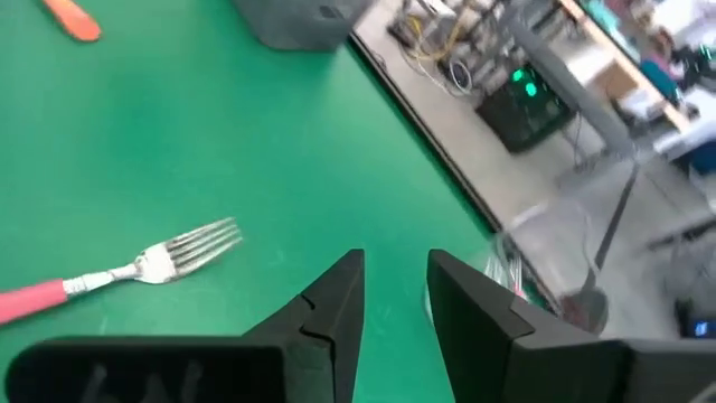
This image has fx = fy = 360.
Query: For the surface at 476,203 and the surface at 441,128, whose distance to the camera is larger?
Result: the surface at 441,128
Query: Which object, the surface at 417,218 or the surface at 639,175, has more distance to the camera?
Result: the surface at 639,175
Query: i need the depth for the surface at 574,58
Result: 2.78 meters
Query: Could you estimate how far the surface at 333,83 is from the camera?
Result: 0.44 meters
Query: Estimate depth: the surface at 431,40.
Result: 2.84 meters
